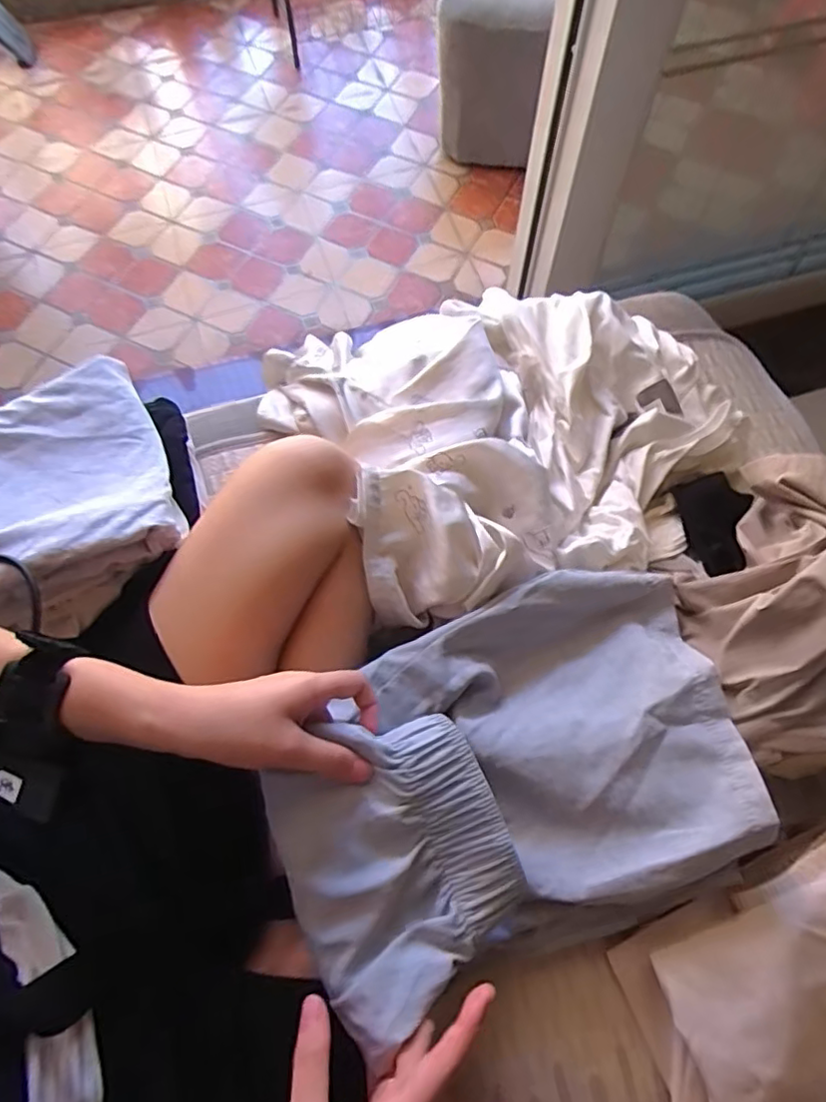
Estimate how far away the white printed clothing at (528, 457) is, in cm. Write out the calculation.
Edges: (351, 515), (739, 414)
Actual span ≈ 35.8 cm
Apparent span = sqrt((739 - 351)^2 + (515 - 414)^2) = 401 px
Focal length ≈ 610 px
Distance from the camera = focal length * actual span / apparent span = 610 * 35.8 / 401 = 54.5 cm
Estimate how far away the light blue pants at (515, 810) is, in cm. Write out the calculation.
Edges: (295, 913), (712, 666)
Actual span ≈ 32.9 cm
Apparent span = sqrt((712 - 295)^2 + (913 - 666)^2) = 485 px
Distance from the camera = focal length * actual span / apparent span = 610 * 32.9 / 485 = 41.4 cm
